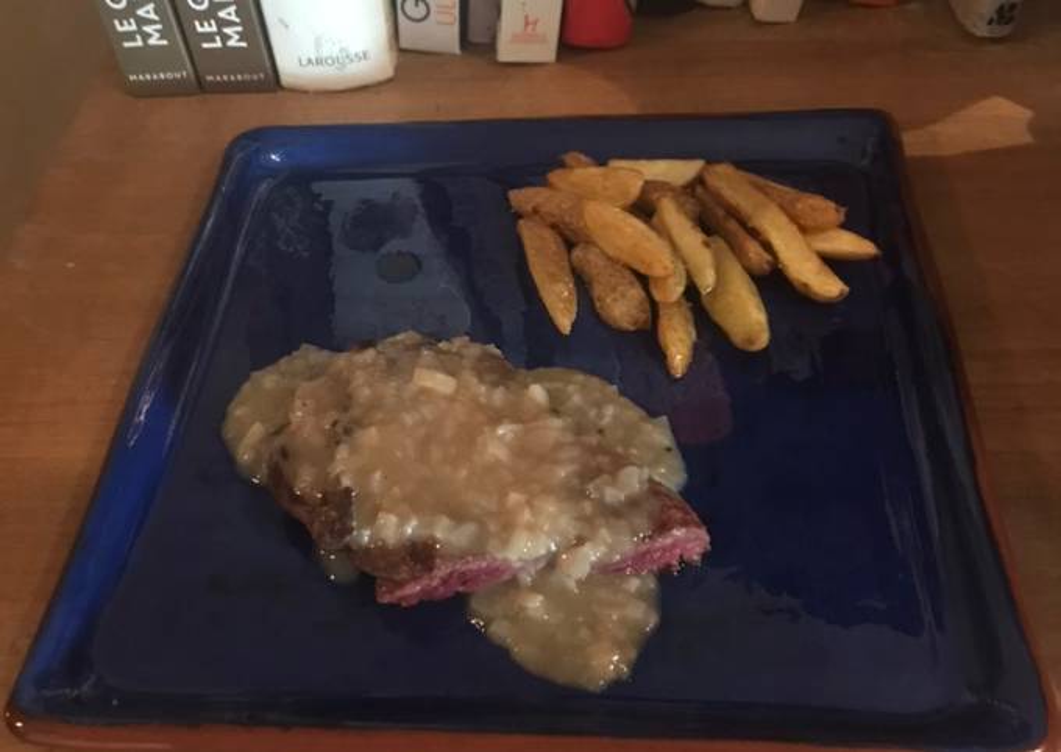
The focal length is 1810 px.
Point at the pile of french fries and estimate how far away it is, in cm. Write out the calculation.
Location: (677, 245)
Opposite edges: (518, 233), (877, 255)
Apparent size = sqrt((877 - 518)**2 + (255 - 233)**2) = 360 px
Actual size ~ 12.2 cm
Distance from the camera = focal length * actual size / apparent size = 1810 * 12.2 / 360 = 61.3 cm
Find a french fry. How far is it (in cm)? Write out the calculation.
Location: (774, 233)
Opposite edges: (710, 166), (837, 300)
Apparent size = sqrt((837 - 710)**2 + (300 - 166)**2) = 185 px
Actual size ~ 6.2 cm
Distance from the camera = focal length * actual size / apparent size = 1810 * 6.2 / 185 = 60.7 cm
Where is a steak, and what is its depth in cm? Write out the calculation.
Location: (481, 570)
Opposite edges: (319, 545), (706, 551)
Apparent size = sqrt((706 - 319)**2 + (551 - 545)**2) = 387 px
Actual size ~ 11.3 cm
Distance from the camera = focal length * actual size / apparent size = 1810 * 11.3 / 387 = 52.9 cm
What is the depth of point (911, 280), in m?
0.608
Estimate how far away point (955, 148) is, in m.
0.676
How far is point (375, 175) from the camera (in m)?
0.666
